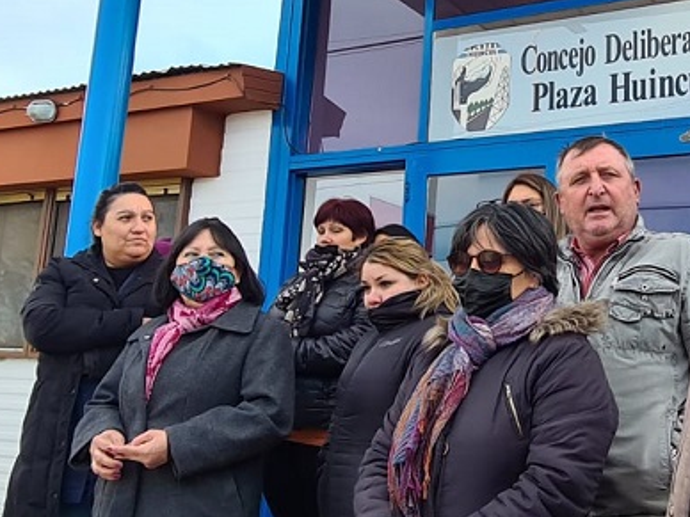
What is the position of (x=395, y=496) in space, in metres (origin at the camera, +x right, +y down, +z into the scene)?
(0.12, 0.52, 1.96)

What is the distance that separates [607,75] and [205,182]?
2.77 m

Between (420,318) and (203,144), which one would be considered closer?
(420,318)

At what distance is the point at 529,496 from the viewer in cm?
172

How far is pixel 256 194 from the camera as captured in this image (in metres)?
5.84

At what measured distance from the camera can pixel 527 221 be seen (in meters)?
2.07

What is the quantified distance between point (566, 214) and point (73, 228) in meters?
2.95

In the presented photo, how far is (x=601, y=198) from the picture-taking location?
228cm

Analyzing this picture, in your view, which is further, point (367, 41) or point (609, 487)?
point (367, 41)

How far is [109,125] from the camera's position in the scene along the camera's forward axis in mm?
4842

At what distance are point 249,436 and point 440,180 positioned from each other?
298 centimetres

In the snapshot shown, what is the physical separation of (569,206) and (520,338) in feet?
1.93

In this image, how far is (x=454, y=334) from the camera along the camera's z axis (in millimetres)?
2005

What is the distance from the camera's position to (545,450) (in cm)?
175

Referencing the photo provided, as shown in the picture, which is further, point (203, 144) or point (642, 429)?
point (203, 144)

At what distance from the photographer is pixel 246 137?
5.95 m

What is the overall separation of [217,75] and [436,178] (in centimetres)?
157

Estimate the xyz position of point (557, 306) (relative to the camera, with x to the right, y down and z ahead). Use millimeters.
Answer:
(488, 111, 1971)

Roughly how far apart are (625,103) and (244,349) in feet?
9.30

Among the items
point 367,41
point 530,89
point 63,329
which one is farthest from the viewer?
point 367,41

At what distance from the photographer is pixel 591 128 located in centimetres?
469

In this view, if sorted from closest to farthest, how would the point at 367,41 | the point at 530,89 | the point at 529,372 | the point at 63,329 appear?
the point at 529,372
the point at 63,329
the point at 530,89
the point at 367,41

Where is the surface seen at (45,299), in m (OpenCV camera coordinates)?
(-0.96, 0.13, 3.15)
